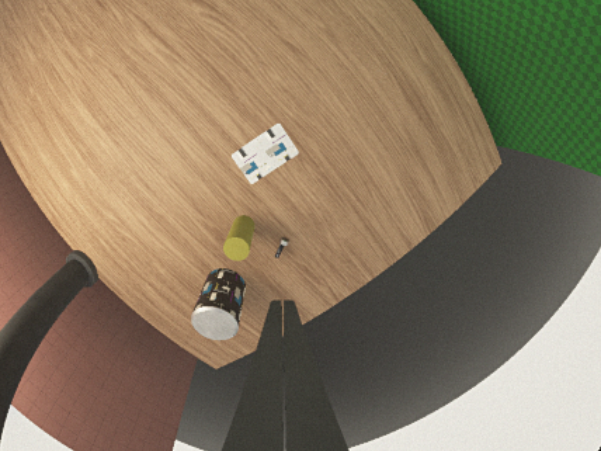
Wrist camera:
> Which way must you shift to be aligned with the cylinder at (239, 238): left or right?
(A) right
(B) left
(B) left
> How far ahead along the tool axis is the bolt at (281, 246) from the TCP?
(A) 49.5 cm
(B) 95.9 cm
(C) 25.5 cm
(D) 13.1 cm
(C) 25.5 cm
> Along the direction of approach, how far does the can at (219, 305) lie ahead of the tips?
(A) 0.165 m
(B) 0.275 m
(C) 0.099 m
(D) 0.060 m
(A) 0.165 m
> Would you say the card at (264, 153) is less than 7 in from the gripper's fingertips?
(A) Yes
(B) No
(B) No
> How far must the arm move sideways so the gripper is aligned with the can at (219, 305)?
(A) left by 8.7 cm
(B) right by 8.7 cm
(A) left by 8.7 cm
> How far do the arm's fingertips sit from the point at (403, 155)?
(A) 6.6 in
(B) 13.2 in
(B) 13.2 in
